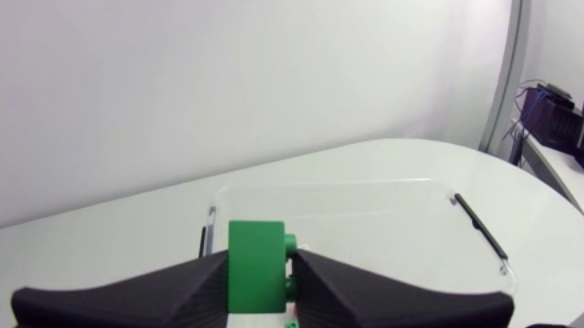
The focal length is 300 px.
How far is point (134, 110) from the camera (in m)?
0.52
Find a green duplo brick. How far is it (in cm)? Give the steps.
Pixel: (254, 266)
Edge pixels: (261, 220), (261, 314)
Span in pixels = 314 - 220 = 94 px
True span ≈ 3.2 cm
Depth = focal length · true span / span in pixels = 300 · 3.2 / 94 = 10.2 cm
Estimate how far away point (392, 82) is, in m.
0.77
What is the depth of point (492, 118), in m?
0.75
